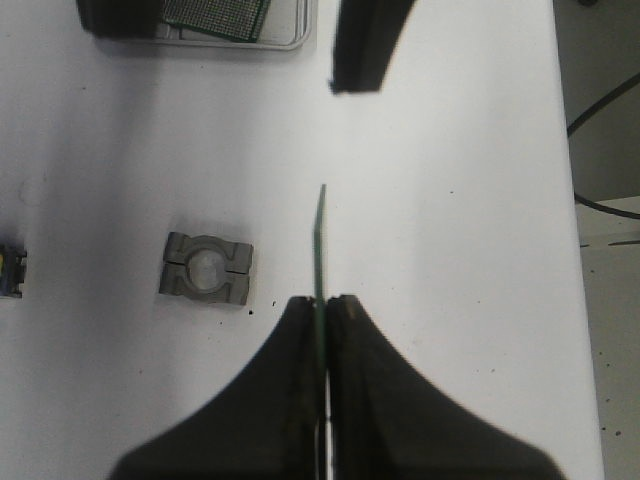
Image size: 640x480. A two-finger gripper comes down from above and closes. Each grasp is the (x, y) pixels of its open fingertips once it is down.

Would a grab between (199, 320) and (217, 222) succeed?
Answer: Yes

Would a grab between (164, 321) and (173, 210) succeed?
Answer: Yes

